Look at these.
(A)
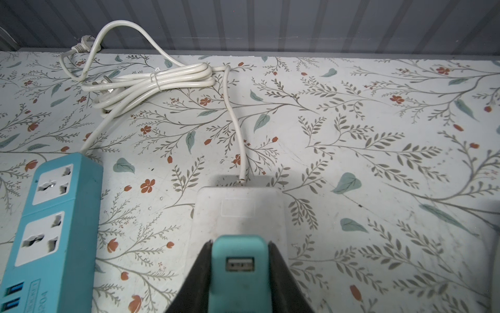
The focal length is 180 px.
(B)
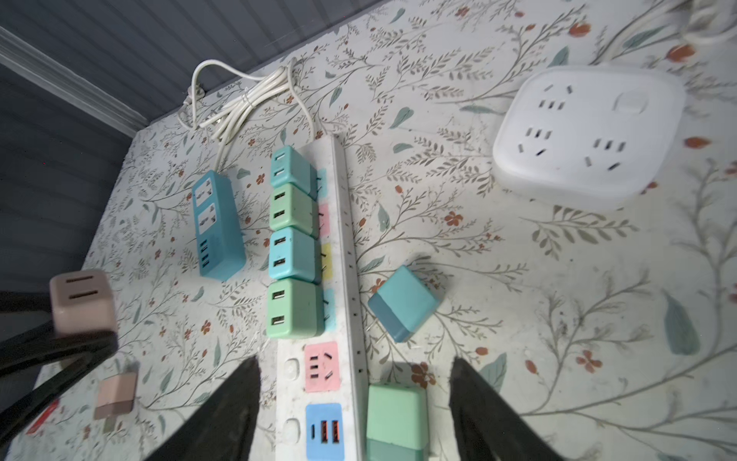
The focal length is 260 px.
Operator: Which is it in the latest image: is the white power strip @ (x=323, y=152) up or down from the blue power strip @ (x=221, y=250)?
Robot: up
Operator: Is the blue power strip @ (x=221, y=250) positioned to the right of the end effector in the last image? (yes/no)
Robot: no
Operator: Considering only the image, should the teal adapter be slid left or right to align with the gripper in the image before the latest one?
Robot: right
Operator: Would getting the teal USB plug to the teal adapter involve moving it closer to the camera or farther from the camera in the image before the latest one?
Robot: farther
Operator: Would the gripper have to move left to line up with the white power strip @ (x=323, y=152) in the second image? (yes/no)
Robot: yes
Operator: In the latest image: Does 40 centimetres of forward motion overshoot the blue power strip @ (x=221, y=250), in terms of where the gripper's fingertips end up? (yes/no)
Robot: yes
